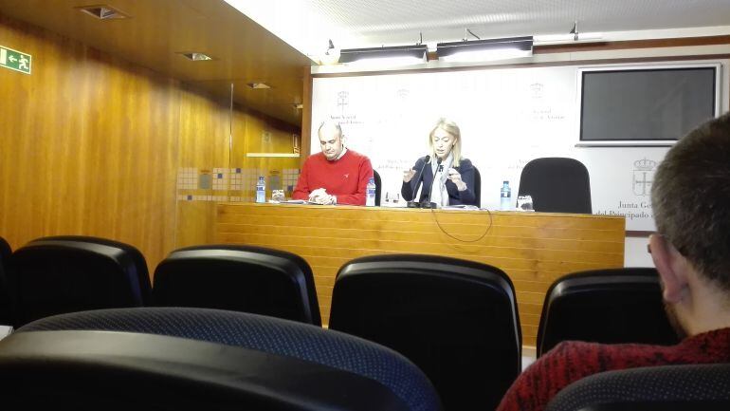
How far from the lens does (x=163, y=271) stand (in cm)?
122

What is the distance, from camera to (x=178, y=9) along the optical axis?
13.5ft

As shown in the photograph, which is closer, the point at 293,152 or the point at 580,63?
the point at 580,63

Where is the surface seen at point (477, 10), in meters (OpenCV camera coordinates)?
(1.00, -1.73, 4.66)

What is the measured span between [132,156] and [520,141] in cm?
407

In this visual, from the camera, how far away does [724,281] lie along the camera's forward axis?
51cm

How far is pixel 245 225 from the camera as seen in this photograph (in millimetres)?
3162

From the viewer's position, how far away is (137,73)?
5723 mm

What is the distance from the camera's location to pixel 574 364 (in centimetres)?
47

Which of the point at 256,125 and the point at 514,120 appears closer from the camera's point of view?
the point at 514,120

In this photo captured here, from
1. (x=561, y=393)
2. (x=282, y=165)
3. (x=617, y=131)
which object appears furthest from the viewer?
(x=282, y=165)

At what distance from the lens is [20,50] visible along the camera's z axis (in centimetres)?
438

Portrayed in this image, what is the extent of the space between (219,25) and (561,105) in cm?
321

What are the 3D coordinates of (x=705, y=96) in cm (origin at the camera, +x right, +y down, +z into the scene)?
(302, -97, 463)

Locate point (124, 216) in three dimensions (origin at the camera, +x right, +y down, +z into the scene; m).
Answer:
(-2.58, 0.12, 5.61)

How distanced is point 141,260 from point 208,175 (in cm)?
570

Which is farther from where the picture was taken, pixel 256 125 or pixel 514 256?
pixel 256 125

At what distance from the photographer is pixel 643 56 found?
4801mm

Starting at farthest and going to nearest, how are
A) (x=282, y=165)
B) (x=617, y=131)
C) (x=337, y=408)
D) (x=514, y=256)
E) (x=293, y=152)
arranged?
(x=293, y=152)
(x=282, y=165)
(x=617, y=131)
(x=514, y=256)
(x=337, y=408)

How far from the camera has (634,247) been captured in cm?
487

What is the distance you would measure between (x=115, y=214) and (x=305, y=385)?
5790 mm

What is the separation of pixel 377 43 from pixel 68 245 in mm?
4825

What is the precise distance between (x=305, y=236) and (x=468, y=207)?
0.96m
